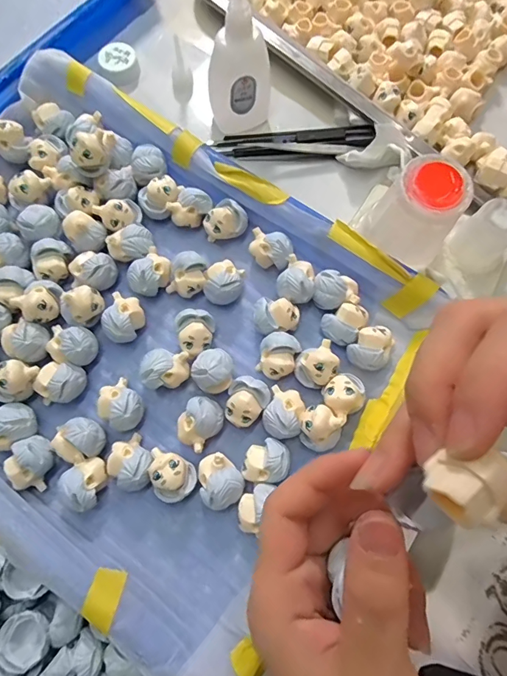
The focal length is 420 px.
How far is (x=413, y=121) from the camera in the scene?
307 millimetres

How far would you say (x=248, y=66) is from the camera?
27.4cm

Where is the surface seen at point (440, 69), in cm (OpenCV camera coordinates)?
(14.0, -20.1, 31.6)

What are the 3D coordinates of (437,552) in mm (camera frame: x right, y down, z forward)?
(118, 137, 270)

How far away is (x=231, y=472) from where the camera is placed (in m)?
0.229

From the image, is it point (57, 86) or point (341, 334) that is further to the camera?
point (57, 86)

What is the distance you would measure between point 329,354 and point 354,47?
0.828ft

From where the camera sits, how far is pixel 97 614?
201 mm

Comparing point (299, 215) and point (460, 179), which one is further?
point (299, 215)

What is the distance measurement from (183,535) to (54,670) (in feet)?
0.265

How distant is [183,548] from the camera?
0.231 m

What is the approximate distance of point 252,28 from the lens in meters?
0.256

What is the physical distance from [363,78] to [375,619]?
1.088 ft

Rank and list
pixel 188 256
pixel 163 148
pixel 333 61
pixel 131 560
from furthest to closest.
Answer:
pixel 333 61, pixel 163 148, pixel 188 256, pixel 131 560

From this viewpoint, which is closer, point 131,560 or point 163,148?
point 131,560

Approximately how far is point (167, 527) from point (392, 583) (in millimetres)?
141

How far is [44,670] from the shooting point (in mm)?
201

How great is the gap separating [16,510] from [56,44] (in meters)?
0.307

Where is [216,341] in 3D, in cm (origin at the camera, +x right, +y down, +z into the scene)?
(-2.3, 0.2, 26.5)

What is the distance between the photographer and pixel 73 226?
259 millimetres

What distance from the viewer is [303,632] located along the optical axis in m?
0.143

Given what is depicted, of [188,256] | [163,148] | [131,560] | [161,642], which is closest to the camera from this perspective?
[161,642]

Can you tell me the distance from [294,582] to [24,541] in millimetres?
140
